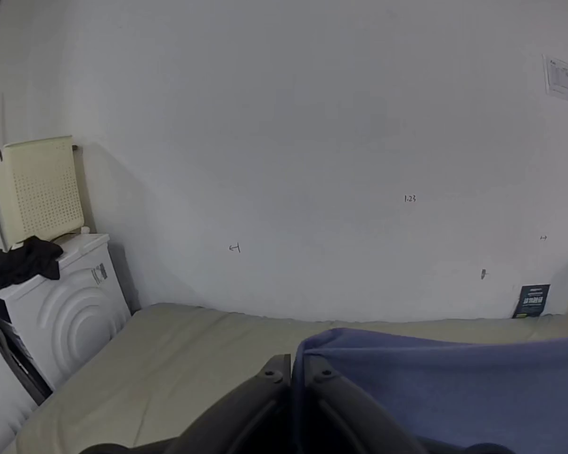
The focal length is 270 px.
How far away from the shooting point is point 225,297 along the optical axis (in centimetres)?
112.7

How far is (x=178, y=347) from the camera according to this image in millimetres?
840

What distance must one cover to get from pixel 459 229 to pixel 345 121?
54.4 centimetres

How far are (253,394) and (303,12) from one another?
100.2 centimetres

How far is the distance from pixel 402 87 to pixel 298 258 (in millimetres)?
699

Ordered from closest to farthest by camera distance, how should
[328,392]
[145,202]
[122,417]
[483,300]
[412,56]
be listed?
[328,392] < [122,417] < [412,56] < [483,300] < [145,202]

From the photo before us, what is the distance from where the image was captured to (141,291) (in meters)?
1.257

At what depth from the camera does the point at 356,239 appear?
0.914m

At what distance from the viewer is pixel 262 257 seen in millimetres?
1021

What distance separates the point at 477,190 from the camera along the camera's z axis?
75.9 centimetres

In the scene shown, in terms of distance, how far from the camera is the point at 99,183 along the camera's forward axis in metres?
1.114

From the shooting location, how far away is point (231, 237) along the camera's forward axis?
1.026 meters

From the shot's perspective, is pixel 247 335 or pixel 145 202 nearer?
pixel 247 335

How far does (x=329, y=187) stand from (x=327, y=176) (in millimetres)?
37

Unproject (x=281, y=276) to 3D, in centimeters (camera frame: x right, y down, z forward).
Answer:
(-1.0, 19.1, 102.7)

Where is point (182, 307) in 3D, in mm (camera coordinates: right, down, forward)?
(-446, 348, 1083)

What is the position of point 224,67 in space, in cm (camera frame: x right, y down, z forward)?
(-21.5, -56.6, 83.1)

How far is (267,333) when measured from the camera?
91.6cm

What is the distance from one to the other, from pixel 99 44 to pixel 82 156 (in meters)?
0.566

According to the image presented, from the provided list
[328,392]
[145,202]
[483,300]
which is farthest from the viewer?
[145,202]

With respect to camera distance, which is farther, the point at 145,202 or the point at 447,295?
the point at 145,202

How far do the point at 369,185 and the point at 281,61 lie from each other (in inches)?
20.11
